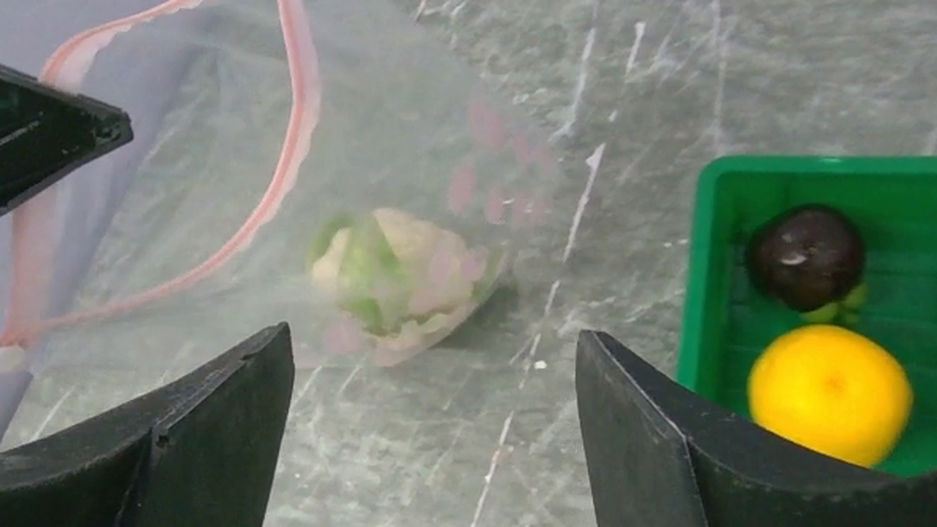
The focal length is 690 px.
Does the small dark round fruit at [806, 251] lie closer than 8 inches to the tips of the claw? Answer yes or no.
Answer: no
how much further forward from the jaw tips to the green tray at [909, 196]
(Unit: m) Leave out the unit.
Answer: 0.198
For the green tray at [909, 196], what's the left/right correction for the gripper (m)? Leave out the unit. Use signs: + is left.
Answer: -0.262
